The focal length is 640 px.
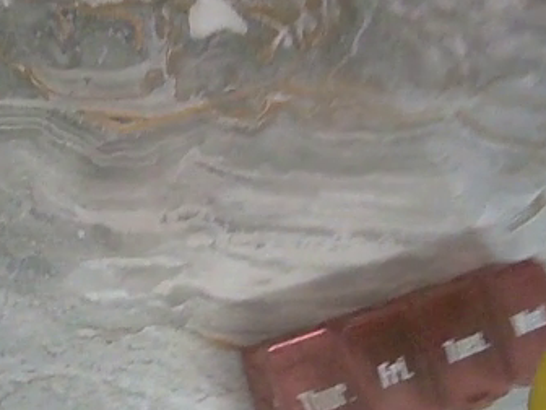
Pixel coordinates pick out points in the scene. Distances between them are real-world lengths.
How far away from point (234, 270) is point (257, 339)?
0.078 feet

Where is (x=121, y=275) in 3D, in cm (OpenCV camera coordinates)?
(-4.9, 2.2, 20.3)

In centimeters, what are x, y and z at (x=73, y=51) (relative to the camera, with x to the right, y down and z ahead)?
(-6.6, -5.1, 20.2)

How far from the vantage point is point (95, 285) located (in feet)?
0.653

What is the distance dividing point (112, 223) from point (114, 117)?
0.114 feet

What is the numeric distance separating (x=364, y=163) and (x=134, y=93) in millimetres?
89

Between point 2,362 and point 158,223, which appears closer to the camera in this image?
point 2,362

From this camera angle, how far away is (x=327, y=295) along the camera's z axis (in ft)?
0.756

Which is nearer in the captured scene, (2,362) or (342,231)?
(2,362)

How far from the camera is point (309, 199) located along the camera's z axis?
0.758 ft

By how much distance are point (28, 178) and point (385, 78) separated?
138mm

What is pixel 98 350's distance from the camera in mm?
198

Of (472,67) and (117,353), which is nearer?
(117,353)

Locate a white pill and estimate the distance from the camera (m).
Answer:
(213,15), 0.223 m

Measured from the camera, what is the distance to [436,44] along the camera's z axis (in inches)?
10.22

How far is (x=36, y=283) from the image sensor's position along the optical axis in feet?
0.630

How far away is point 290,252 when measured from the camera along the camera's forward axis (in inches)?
8.91

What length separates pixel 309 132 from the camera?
234 millimetres
